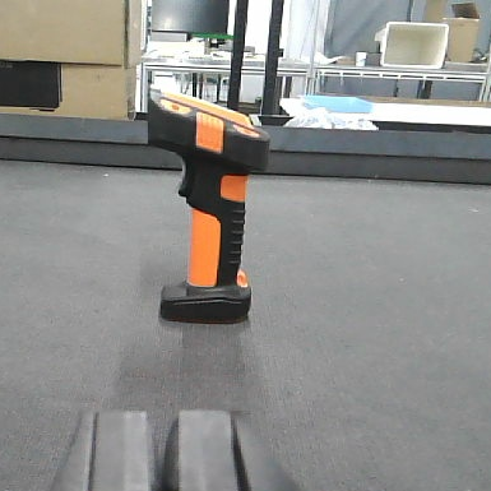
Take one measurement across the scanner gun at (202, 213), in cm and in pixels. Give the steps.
Real span ≈ 17.6 cm
Edges: (195, 321), (210, 104)
Span in the image = √((210 - 195)² + (321 - 104)²) = 218 px
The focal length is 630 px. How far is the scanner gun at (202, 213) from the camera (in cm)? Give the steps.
Distance from the camera = focal length · real span / span in the image = 630 · 17.6 / 218 = 50.9 cm
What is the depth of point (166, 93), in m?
0.47
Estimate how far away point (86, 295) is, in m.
0.58
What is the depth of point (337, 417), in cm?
41.1
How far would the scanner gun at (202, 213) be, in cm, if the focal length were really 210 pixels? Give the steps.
Distance from the camera = focal length · real span / span in the image = 210 · 17.6 / 218 = 17.0 cm
